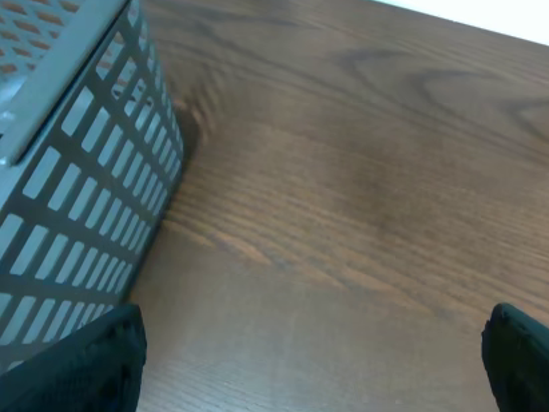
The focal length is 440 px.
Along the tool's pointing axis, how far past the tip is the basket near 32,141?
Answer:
9.2 cm
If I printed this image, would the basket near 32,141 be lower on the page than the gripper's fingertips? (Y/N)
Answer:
N
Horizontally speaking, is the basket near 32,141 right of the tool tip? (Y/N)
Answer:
N
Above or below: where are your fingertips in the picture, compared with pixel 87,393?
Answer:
above
